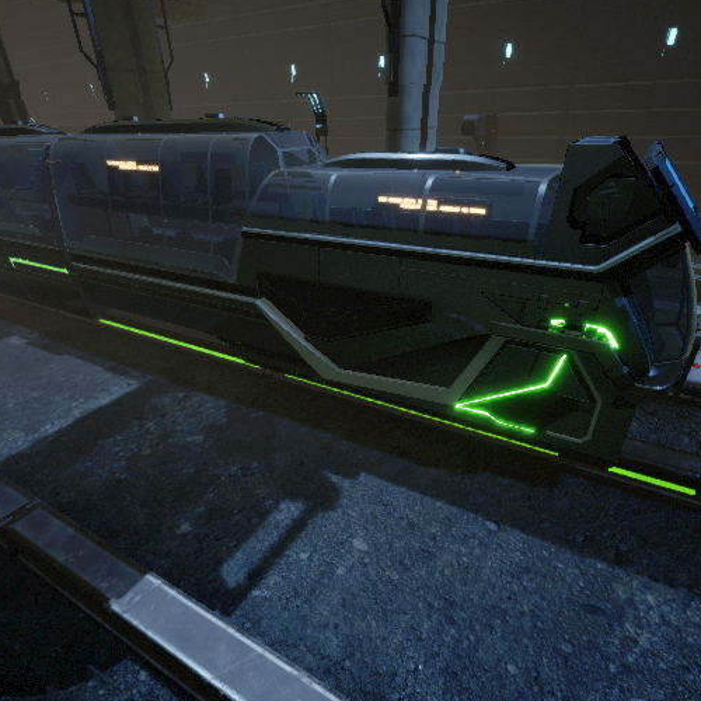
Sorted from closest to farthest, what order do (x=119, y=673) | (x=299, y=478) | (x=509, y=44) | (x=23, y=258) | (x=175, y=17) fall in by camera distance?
1. (x=119, y=673)
2. (x=299, y=478)
3. (x=23, y=258)
4. (x=509, y=44)
5. (x=175, y=17)

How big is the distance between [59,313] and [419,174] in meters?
13.8

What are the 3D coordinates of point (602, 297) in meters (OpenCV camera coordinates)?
(3.47, -0.69, 6.34)

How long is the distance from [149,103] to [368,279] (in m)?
13.9

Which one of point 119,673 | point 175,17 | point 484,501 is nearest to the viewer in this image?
point 119,673

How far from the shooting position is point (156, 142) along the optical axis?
17.4 meters

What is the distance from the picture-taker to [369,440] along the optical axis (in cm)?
984

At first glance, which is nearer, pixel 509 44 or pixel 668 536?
pixel 668 536

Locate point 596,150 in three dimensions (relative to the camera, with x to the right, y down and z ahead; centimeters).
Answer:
(317, -254, 608)

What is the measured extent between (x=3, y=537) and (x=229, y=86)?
28843 mm

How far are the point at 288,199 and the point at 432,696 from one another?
10.1 m

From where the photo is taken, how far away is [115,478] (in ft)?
29.0

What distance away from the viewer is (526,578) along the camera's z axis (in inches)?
265

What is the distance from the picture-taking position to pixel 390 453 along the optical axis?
9.45 m

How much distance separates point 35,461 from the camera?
936 centimetres

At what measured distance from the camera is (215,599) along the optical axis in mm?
6454

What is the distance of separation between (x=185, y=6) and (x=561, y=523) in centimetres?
3107

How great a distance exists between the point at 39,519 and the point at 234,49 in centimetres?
2862

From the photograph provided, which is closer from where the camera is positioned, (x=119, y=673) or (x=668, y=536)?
(x=119, y=673)

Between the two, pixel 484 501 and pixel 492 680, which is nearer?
pixel 492 680

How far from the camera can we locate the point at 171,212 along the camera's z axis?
10.2 metres

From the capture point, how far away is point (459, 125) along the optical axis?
2293cm

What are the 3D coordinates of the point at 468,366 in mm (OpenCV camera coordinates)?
(2137, 327, 8178)
